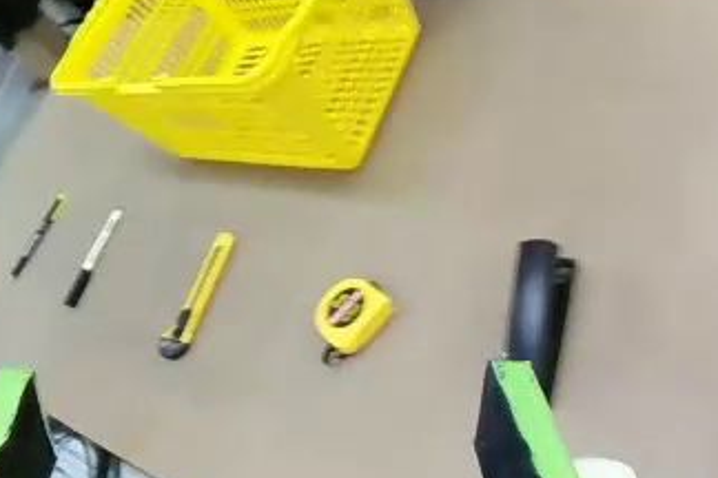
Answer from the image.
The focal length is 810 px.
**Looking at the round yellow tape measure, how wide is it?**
2.4 inches

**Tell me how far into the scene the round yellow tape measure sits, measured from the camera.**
26.2 inches

